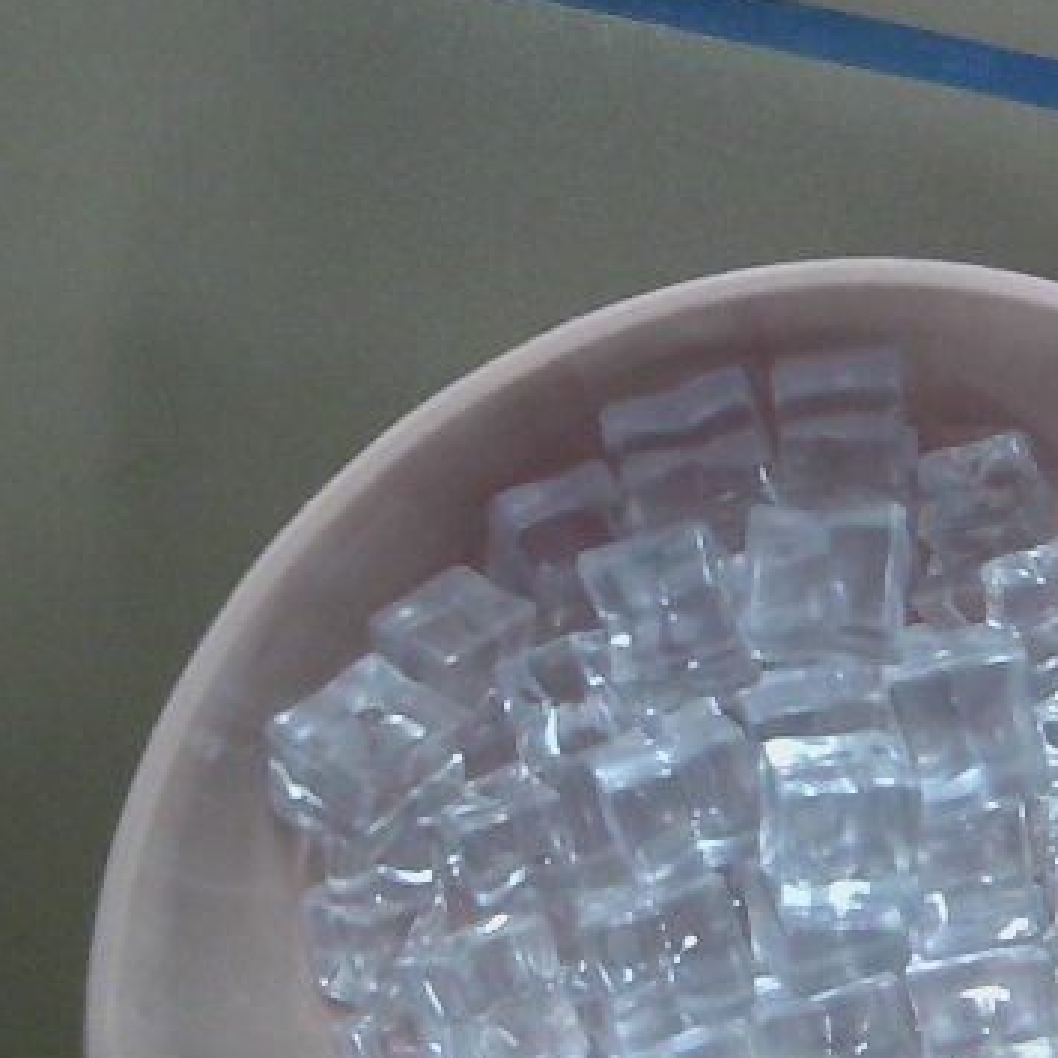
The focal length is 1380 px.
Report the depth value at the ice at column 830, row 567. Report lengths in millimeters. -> Around 215 millimeters
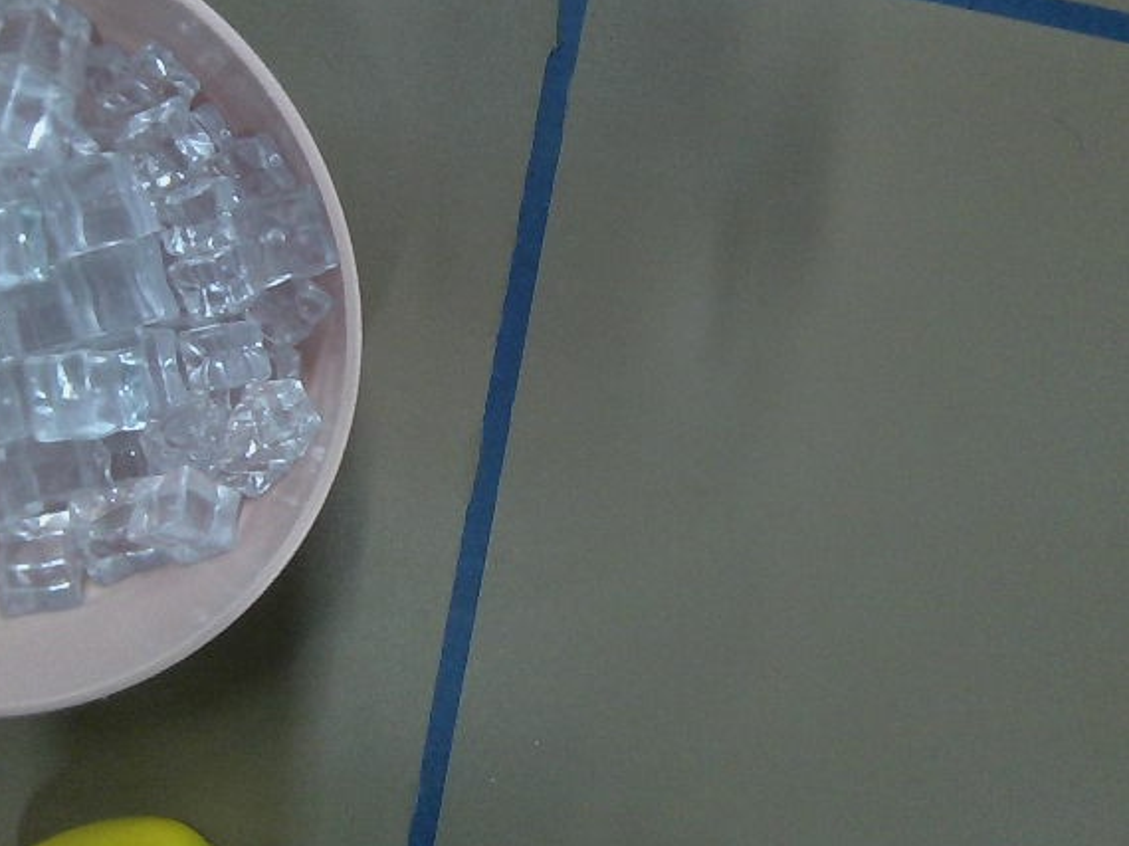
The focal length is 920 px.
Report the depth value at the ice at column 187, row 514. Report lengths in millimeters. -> Around 278 millimeters
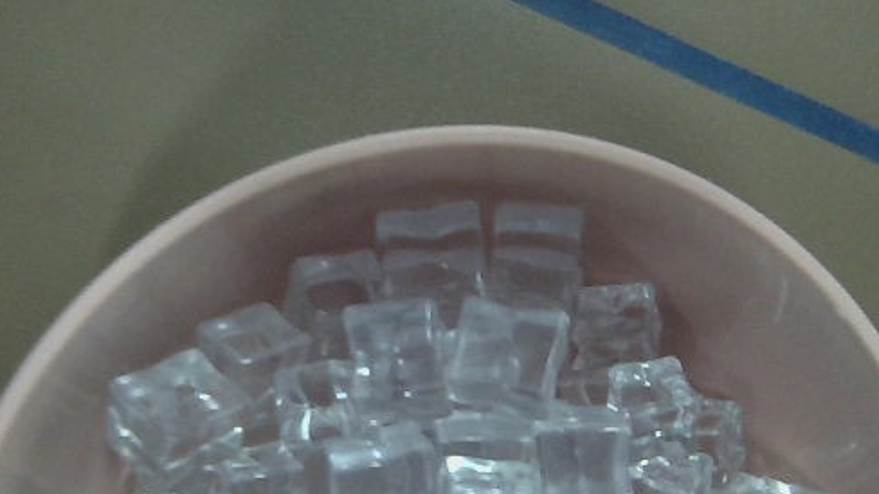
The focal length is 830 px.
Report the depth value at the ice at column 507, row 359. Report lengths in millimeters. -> Around 191 millimeters
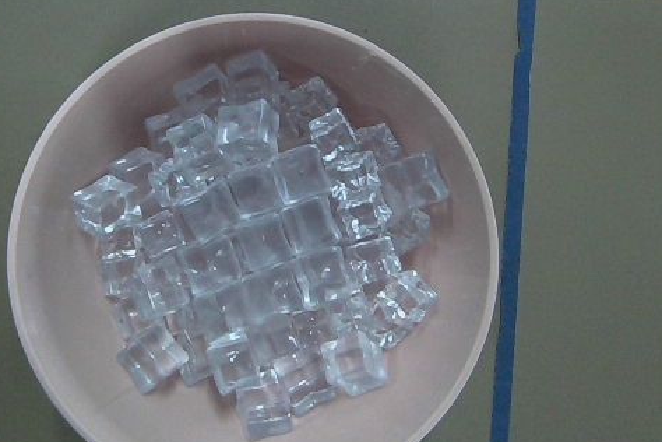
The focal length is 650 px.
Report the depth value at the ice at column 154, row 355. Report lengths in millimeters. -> Around 315 millimeters
